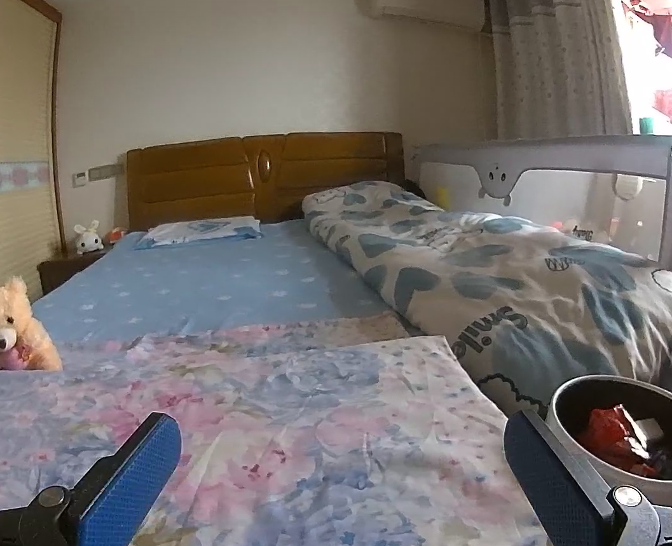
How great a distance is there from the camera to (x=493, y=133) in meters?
2.58

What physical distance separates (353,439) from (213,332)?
51.1cm

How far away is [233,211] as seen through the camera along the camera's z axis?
7.693ft

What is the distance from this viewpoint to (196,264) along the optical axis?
145.0 cm

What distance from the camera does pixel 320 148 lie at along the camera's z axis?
238.0cm

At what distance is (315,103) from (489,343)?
2.19 metres

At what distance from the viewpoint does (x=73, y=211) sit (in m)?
2.20

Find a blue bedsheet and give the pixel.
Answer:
(231,285)

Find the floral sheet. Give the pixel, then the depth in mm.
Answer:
(295,456), 324 mm

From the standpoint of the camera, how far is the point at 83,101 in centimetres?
205.8

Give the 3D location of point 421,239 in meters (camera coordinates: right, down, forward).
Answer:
(0.285, -0.115, 1.297)

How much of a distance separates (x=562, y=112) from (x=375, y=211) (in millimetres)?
1253

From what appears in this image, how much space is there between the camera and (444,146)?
2003 millimetres

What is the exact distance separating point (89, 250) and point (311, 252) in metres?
1.44

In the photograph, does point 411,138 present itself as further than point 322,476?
Yes

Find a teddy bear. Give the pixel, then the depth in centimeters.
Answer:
[9, 330], 47.7 centimeters

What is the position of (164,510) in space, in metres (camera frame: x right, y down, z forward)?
(-0.139, 0.188, 0.251)

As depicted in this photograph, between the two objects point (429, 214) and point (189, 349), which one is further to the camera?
point (429, 214)

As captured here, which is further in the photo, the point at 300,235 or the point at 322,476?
the point at 300,235

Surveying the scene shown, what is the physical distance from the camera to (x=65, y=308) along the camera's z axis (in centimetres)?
99.0
